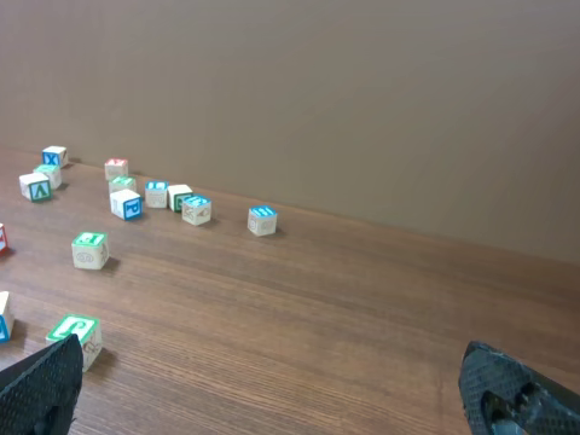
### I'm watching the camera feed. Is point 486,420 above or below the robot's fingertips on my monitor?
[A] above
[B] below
[B]

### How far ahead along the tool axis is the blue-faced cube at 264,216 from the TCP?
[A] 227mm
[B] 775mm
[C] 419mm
[C]

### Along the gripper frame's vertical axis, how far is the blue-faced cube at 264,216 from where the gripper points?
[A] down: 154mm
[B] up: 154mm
[A]

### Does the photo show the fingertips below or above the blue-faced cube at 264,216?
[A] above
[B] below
[B]

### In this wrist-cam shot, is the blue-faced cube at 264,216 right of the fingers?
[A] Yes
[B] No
[B]

